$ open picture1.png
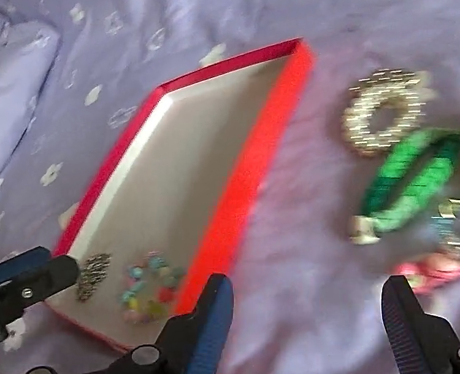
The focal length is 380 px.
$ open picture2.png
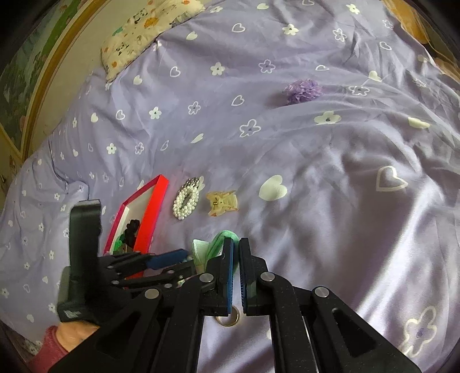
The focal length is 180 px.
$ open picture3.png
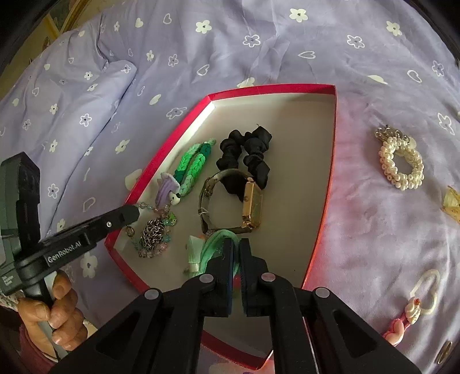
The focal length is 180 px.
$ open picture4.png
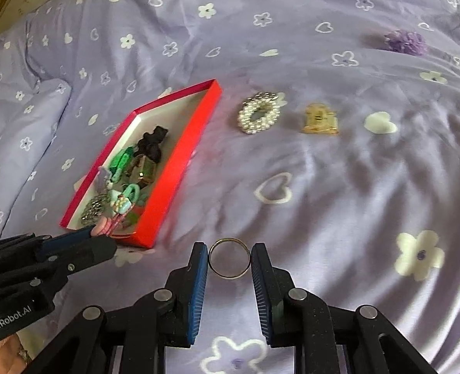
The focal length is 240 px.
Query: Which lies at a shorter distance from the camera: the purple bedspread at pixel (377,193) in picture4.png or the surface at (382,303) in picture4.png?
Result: The surface at (382,303) in picture4.png is closest.
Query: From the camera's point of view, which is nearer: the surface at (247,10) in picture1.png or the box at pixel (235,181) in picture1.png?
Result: The nearer one is the box at pixel (235,181) in picture1.png.
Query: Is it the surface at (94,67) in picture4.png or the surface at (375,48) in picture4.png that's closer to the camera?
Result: The surface at (375,48) in picture4.png is in front.
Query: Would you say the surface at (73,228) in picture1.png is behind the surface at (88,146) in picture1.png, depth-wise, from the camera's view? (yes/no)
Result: No
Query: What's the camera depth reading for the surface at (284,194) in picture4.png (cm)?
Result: Roughly 20.8 centimetres.
